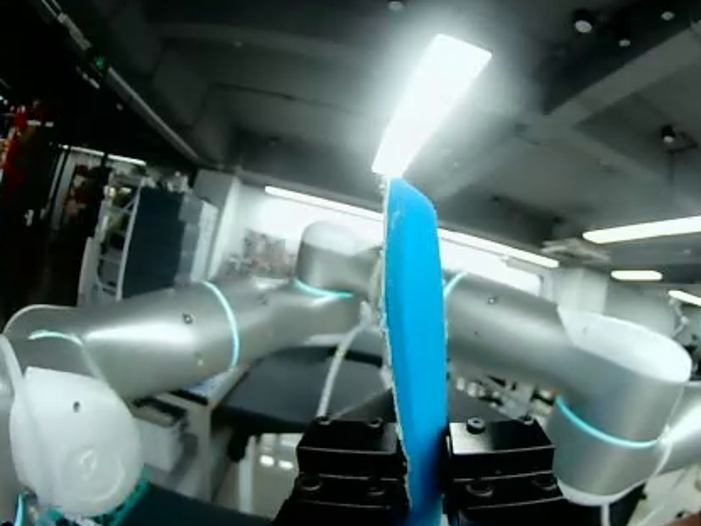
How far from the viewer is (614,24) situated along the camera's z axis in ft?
4.966

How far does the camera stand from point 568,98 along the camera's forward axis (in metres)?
2.175

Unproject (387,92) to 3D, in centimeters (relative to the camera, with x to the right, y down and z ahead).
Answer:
(35.3, -196.3, 377.3)

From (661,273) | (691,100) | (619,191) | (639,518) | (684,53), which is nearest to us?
(684,53)

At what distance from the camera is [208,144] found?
5.404m

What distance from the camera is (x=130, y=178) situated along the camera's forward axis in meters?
3.581

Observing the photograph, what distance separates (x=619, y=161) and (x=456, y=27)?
219.9 cm

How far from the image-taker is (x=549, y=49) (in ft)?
7.012

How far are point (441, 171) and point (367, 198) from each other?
4.957 feet

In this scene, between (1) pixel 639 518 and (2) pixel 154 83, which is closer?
(1) pixel 639 518

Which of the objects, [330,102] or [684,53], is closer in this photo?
[684,53]

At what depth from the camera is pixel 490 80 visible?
262.0cm

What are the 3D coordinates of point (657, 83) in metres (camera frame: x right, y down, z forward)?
(2.425, -1.545, 1.838)

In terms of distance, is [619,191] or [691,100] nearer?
[691,100]

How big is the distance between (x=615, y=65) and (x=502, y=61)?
112.9cm

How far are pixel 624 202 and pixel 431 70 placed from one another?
4.299 meters

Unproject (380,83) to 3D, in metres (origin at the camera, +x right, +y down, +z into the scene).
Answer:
(0.260, -1.994, 3.630)

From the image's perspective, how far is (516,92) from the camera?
2.616 meters

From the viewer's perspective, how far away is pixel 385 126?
4.669 m

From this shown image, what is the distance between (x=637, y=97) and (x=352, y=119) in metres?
3.626

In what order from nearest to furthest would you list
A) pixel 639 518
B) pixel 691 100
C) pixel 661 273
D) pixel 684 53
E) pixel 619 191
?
1. pixel 684 53
2. pixel 639 518
3. pixel 691 100
4. pixel 619 191
5. pixel 661 273

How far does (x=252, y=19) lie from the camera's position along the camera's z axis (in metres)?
2.405

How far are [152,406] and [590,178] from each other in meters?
5.172
